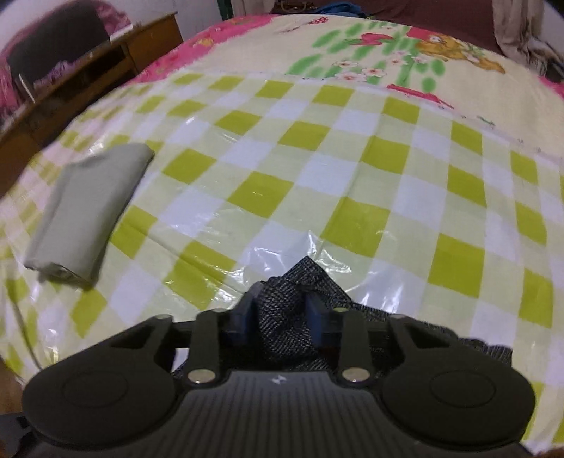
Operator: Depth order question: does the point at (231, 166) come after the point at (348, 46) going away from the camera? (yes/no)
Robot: No.
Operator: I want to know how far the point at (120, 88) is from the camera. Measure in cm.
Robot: It's about 66.3 cm away.
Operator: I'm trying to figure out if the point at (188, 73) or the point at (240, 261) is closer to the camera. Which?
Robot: I'd say the point at (240, 261).
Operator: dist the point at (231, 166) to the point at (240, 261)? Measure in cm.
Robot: Close to 13.4 cm.
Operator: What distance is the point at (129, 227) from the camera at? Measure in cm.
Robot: The camera is 27.5 cm from the point at (129, 227).
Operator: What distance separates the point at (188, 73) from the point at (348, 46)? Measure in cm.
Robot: Somewhere around 39.5 cm.
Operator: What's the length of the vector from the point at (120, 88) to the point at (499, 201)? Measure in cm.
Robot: 103.5 cm
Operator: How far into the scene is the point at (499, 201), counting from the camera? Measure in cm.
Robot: Somewhere near 22.3 cm.
